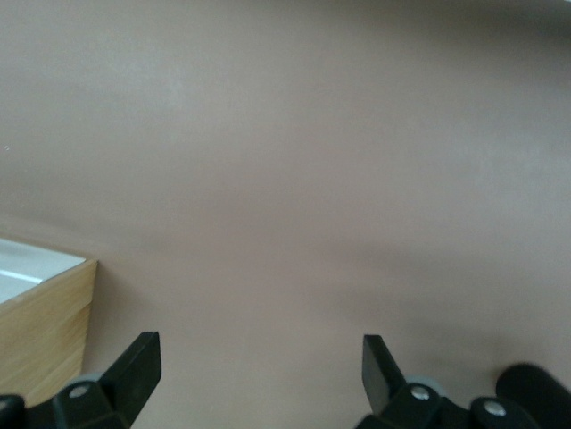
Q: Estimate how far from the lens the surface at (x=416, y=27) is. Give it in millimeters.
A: 493
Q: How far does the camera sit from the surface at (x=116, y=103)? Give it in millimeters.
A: 518
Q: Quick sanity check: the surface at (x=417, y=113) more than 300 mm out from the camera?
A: Yes
